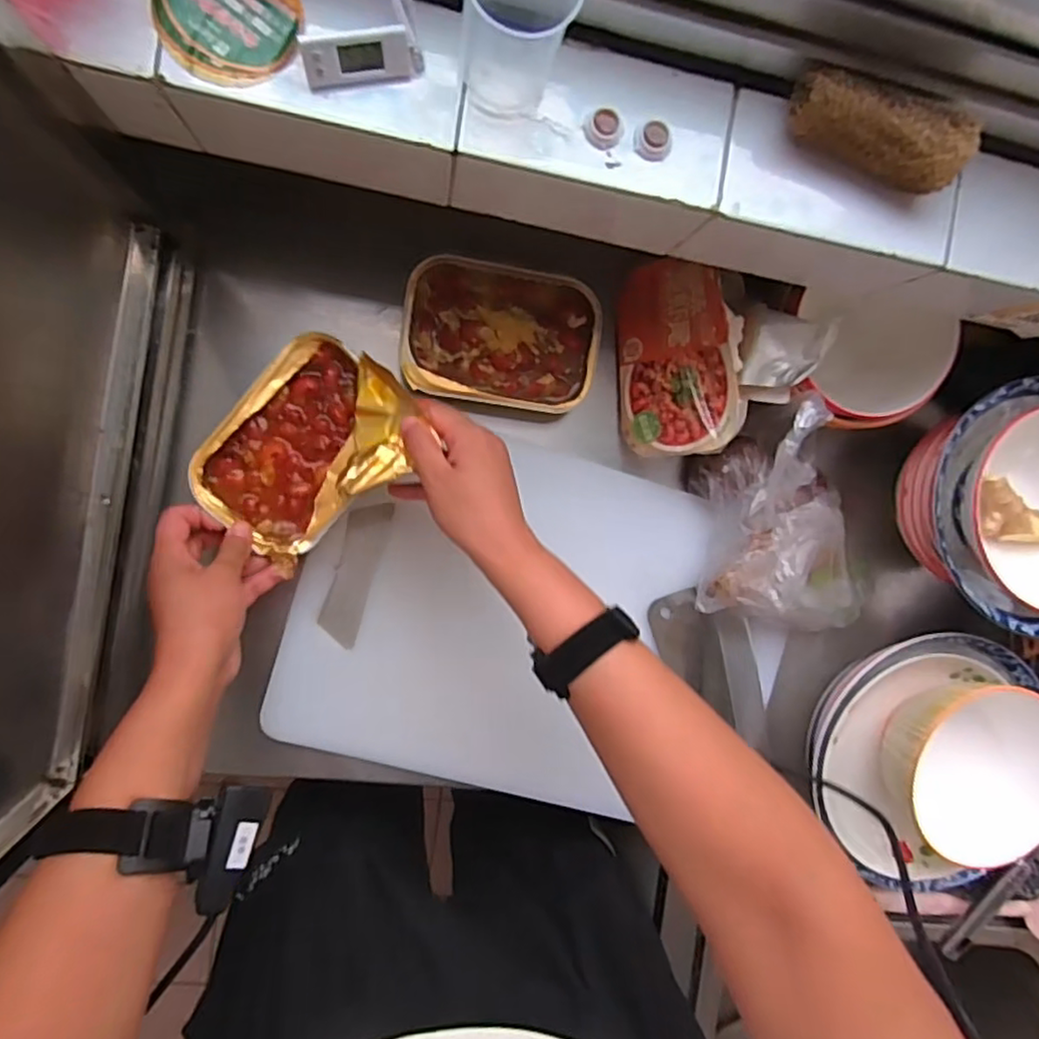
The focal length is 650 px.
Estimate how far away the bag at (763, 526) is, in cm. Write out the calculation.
Endpoints: (805, 396), (805, 630)
Real size ≈ 18.5 cm
Size in pixels = 630 − 396 = 234 px
Distance from the camera = focal length × real size ÷ size in pixels = 650 × 18.5 ÷ 234 = 51.4 cm
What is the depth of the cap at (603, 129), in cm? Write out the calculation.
Endpoints: (603, 107), (603, 151)
Real size ≈ 2.4 cm
Size in pixels = 151 − 107 = 44 px
Distance from the camera = focal length × real size ÷ size in pixels = 650 × 2.4 ÷ 44 = 35.5 cm
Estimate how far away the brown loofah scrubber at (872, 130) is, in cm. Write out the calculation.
Endpoints: (790, 101), (969, 161)
Real size ≈ 10.6 cm
Size in pixels = √((969 − 790)² + (161 − 101)²) = 189 px
Distance from the camera = focal length × real size ÷ size in pixels = 650 × 10.6 ÷ 189 = 36.5 cm
